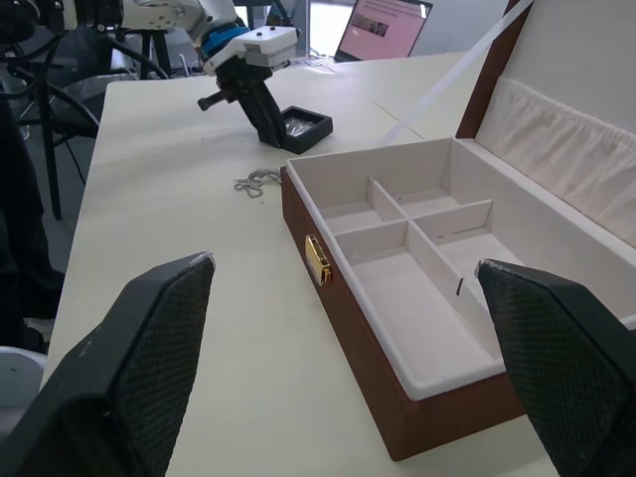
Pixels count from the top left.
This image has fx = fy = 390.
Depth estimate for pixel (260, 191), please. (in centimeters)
Pixel (260, 191) sits about 39.0 centimeters away.
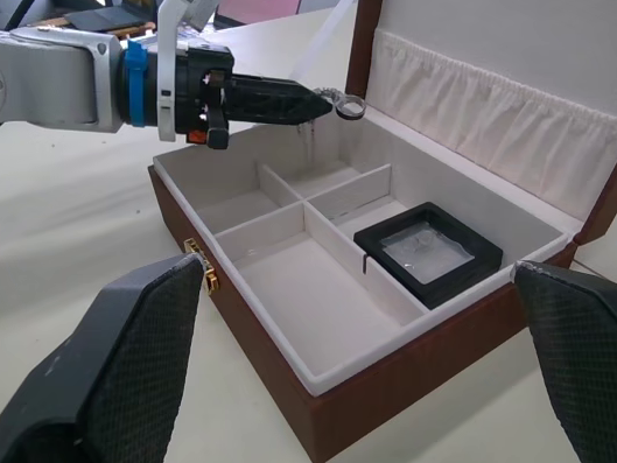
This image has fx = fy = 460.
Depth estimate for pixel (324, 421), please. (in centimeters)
Pixel (324, 421) sits about 18.5 centimeters away.
